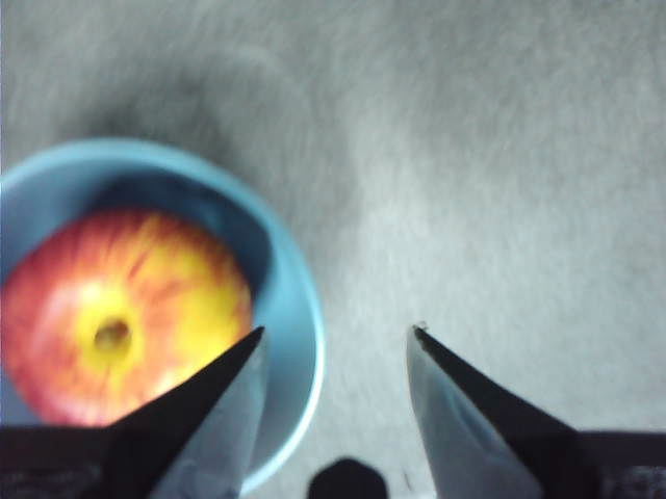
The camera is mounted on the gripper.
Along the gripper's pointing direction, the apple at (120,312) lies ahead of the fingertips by 0.7 centimetres.
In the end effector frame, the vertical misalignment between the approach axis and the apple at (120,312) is 0.5 centimetres up.
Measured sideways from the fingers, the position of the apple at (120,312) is 6.5 centimetres left.
